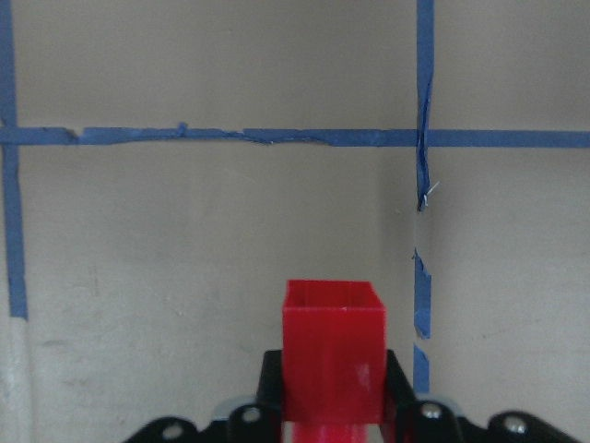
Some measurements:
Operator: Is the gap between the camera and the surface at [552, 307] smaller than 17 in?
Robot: yes
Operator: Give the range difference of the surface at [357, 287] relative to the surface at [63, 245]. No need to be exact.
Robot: about -4 in
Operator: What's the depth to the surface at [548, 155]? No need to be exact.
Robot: about 10 in
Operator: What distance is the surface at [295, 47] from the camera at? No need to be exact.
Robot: about 10 in
